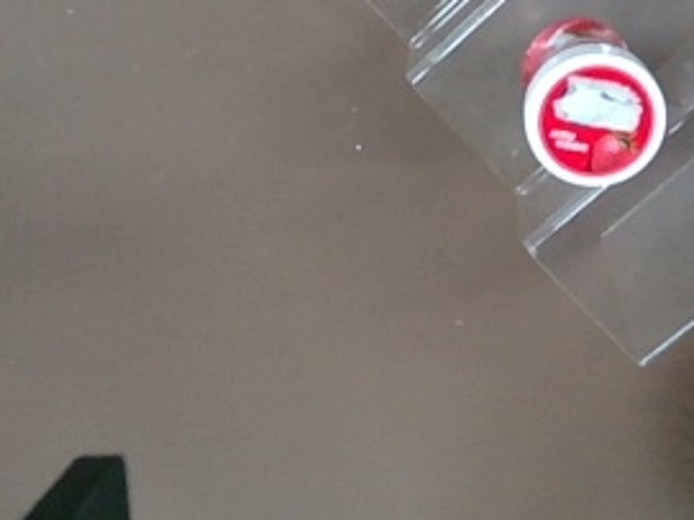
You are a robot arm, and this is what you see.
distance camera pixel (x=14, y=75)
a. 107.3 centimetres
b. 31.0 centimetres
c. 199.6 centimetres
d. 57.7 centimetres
d
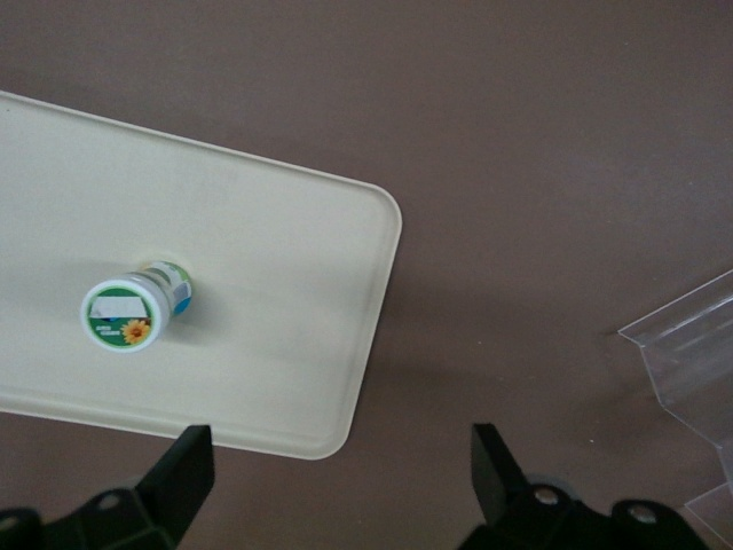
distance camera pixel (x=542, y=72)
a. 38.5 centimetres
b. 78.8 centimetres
a
